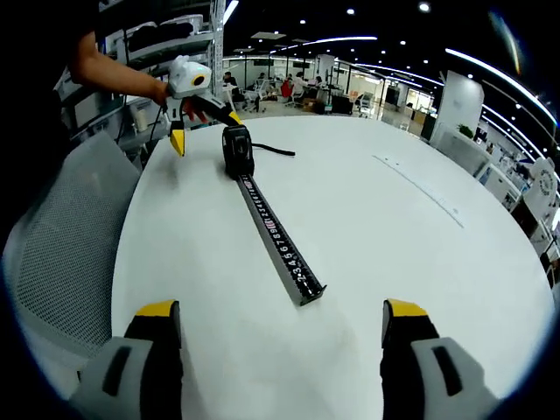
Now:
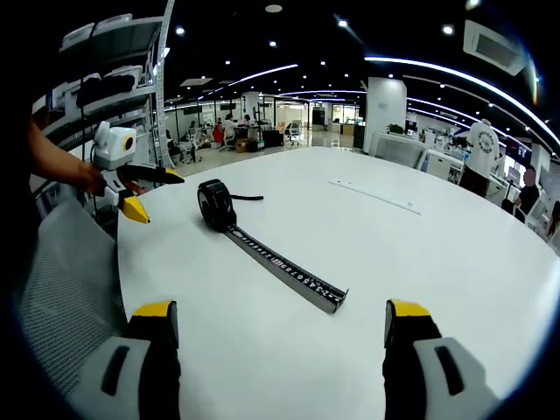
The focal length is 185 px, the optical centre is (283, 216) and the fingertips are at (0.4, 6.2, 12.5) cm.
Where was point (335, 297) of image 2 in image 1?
[309, 288]
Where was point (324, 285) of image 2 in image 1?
[304, 268]
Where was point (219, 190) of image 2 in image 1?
[239, 136]
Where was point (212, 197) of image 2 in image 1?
[231, 142]
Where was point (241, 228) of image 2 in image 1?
[253, 180]
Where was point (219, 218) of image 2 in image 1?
[234, 164]
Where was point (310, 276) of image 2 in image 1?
[295, 251]
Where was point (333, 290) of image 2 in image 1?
[312, 278]
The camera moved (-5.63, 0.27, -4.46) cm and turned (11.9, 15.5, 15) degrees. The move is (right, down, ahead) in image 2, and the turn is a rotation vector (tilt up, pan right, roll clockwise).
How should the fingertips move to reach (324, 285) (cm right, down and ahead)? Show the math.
In image 1: (304, 268)
Lens distortion: small
Corrected for the turn = (304, 268) rotated by (-11.9, -15.5, -15) degrees = (273, 311)
Parallax in x = 273 - 324 = -51 px
Pixels from centre = 273 - 283 = -10 px
Depth = (focal length * move right - pixels from centre * move ahead) / parallax = (185 * (-5.63) - (-10) * (-4.46)) / (-51) = (-1041.55 - 44.6) / (-51) = -1086.15 / (-51) = 21.3 cm
Right of the camera ~ 5.0 cm
Down from the camera ~ 8.5 cm
Offset = (right, down, depth) - fingertips = (5.0, 8.5, 21.3) - (0.4, 6.2, 12.5) = (4.6, 2.3, 8.8) cm
Between the fingers? no
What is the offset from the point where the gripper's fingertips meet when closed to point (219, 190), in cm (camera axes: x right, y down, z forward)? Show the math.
In image 1: (239, 136)
Lens distortion: small
Corrected for the turn = (239, 136) rotated by (-11.9, -15.5, -15) degrees = (170, 193)
Parallax in x = 170 - 219 = -49 px
Pixels from centre = 170 - 283 = -113 px
Depth = (focal length * move right - pixels from centre * move ahead) / parallax = (185 * (-5.63) - (-113) * (-4.46)) / (-49) = (-1041.55 - 503.98) / (-49) = -1545.53 / (-49) = 31.5 cm
Right of the camera ~ -11.5 cm
Down from the camera ~ -4.7 cm
Offset = (right, down, depth) - fingertips = (-11.5, -4.7, 31.5) - (0.4, 6.2, 12.5) = (-11.9, -10.9, 19.0) cm
Between the fingers? no
